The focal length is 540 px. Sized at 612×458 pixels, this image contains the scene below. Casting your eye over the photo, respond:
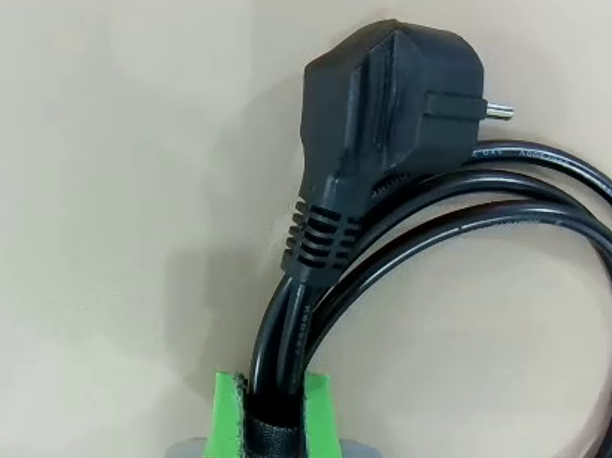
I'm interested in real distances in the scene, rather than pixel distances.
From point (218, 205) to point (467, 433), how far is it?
11.2cm

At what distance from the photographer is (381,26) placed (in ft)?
0.399

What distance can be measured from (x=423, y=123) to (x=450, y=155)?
0.039 feet

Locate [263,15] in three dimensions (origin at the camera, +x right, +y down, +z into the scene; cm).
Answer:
(-1.1, -6.0, 14.3)

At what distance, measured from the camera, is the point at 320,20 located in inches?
5.67

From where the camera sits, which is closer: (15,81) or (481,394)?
(15,81)

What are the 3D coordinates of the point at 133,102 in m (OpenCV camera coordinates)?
(-0.048, -0.036, 0.144)

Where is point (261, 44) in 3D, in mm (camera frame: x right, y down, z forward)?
(-12, -52, 144)

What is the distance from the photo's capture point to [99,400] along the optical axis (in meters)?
0.157

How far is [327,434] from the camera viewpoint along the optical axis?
114 mm

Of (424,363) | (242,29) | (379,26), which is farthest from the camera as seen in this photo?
(424,363)

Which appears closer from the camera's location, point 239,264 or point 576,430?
point 239,264

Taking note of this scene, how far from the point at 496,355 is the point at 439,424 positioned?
29mm

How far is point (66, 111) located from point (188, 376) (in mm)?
88

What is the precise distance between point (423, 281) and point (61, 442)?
130 millimetres

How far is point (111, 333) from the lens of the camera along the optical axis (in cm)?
15.4

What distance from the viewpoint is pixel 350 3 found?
144 mm

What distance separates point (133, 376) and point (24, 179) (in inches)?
2.73

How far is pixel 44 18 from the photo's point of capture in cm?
13.7

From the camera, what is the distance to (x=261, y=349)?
13.4 centimetres

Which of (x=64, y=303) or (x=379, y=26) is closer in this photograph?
(x=379, y=26)

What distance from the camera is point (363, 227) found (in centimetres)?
14.9

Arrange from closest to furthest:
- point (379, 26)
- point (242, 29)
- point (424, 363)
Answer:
point (379, 26) → point (242, 29) → point (424, 363)
